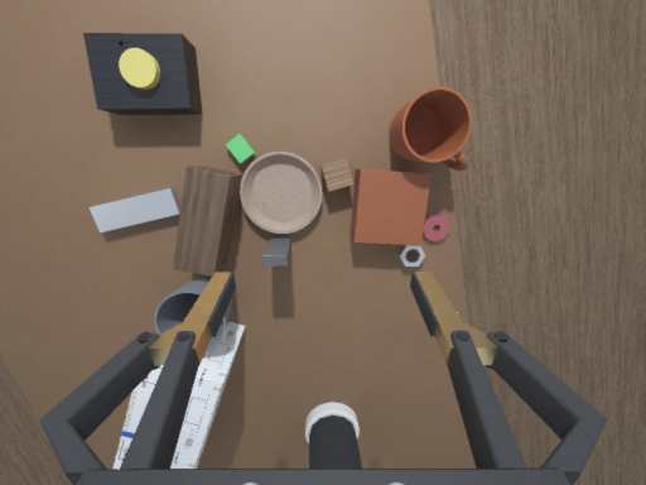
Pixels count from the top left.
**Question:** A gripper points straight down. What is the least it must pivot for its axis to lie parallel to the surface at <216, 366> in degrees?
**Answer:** 0 deg

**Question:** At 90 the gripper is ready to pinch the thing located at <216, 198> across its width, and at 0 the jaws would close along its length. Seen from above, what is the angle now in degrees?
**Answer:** 76 deg

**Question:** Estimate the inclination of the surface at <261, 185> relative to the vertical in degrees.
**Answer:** 90 deg

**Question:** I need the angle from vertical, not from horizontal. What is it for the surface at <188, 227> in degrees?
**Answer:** 90 deg

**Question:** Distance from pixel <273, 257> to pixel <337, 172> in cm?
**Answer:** 13.3 cm

